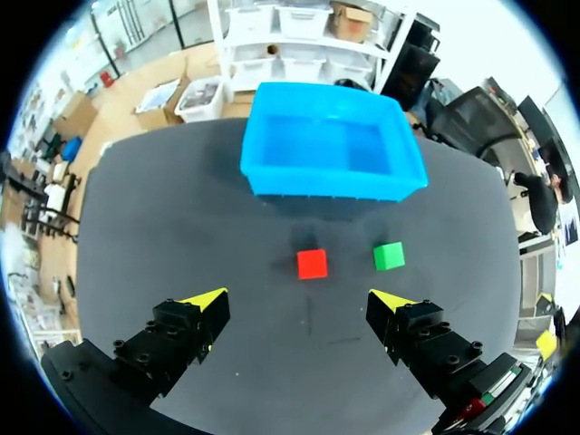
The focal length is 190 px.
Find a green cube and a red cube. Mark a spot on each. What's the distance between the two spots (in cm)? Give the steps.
Green cube: at (390, 256), depth ≈ 21.5 cm
Red cube: at (313, 266), depth ≈ 20.3 cm
Gap in the image plane ≈ 9.8 cm
Depth gap = 21.5 - 20.3 = 1.2 cm
Total distance = √(gap in the image plane² + depth gap²) = √(9.8² + 1.2²) = 9.9 cm
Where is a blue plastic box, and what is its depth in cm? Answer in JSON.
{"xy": [319, 140], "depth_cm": 28.5}
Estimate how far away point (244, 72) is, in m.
0.981
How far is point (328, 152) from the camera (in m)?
0.281
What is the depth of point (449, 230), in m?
0.264
